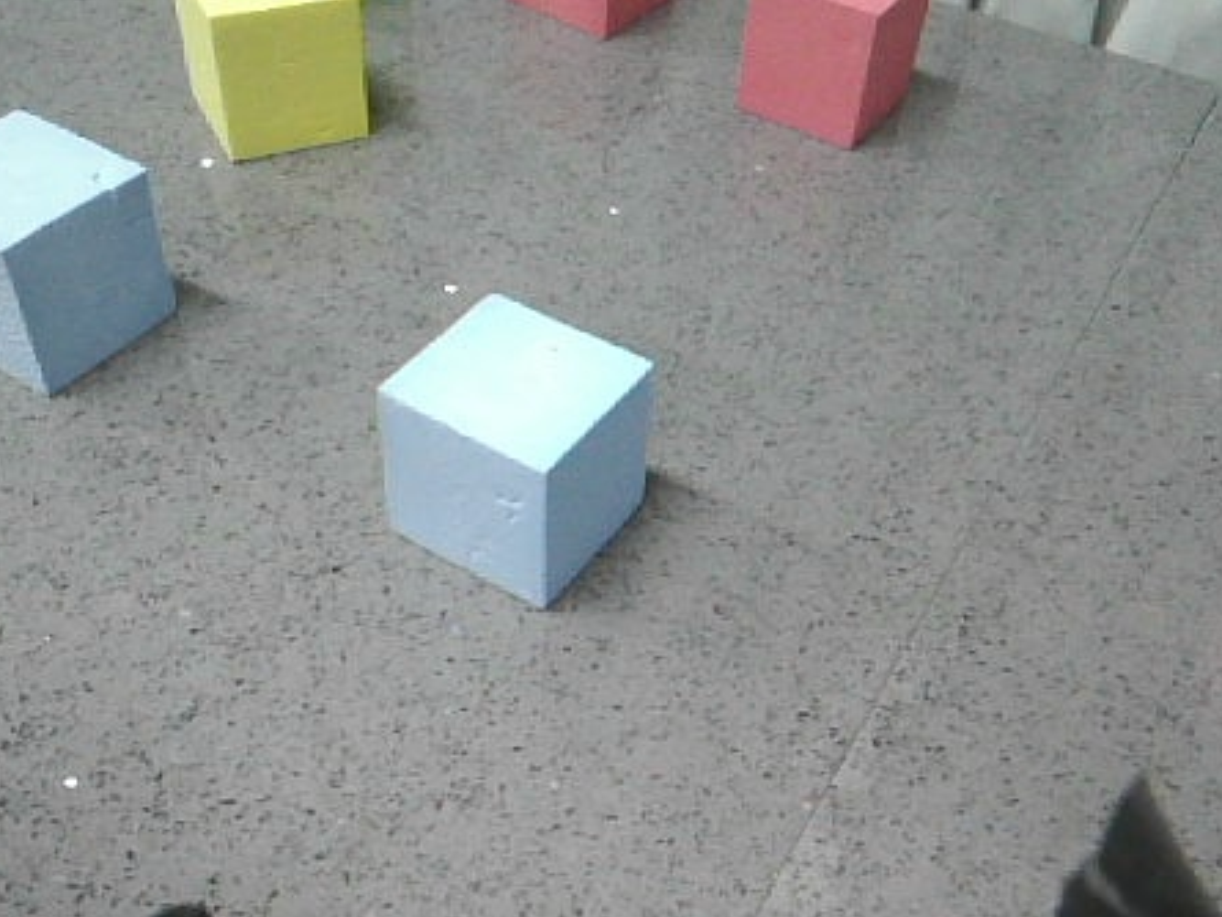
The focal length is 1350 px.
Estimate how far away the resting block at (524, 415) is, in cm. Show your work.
Actual size ~ 8.0 cm
Opposite edges: (449, 559), (571, 329)
Size in pixels = sqrt((571 - 449)**2 + (559 - 329)**2) = 260 px
Depth = focal length * actual size / size in pixels = 1350 * 8.0 / 260 = 41.5 cm
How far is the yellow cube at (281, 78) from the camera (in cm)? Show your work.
Actual size ~ 7.2 cm
Opposite edges: (190, 78), (363, 78)
Size in pixels = 363 - 190 = 173 px
Depth = focal length * actual size / size in pixels = 1350 * 7.2 / 173 = 56.2 cm
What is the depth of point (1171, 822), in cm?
38.0
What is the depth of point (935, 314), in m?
0.526
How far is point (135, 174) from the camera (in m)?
0.453
